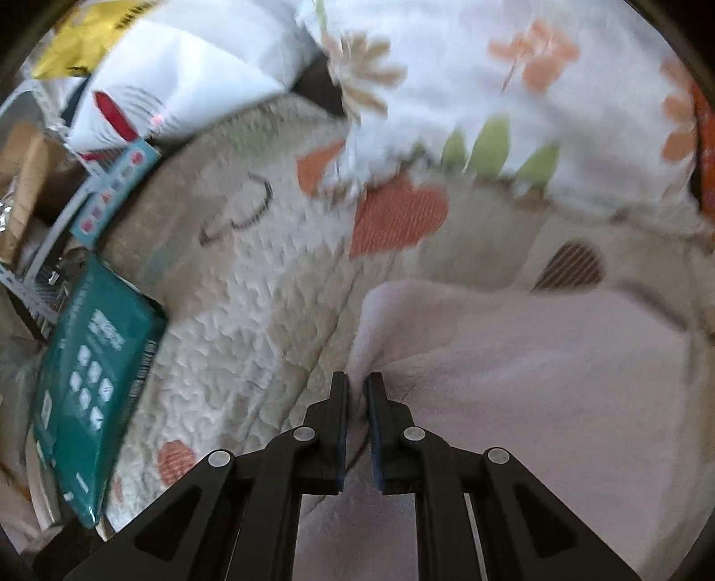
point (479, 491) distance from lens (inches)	2
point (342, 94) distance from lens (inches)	9
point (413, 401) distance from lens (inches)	5
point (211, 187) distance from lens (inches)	14
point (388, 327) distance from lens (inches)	6
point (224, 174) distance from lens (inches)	14
